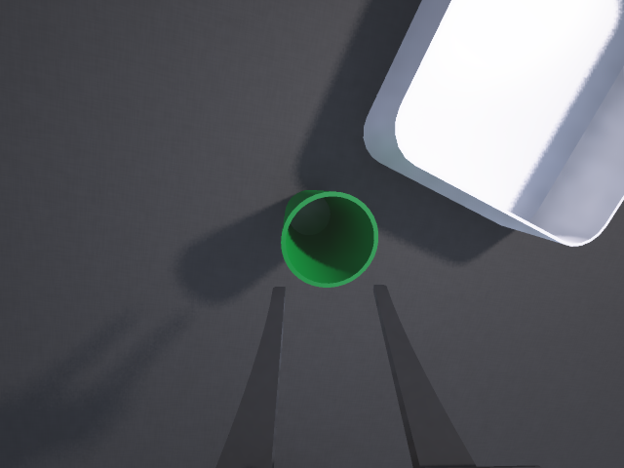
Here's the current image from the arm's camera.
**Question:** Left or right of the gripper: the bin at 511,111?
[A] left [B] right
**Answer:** B

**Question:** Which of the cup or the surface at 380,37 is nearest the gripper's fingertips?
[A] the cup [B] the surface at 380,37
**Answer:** A

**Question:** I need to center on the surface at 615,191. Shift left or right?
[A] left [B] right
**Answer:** B

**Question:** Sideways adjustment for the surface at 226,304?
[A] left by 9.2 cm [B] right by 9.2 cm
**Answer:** A

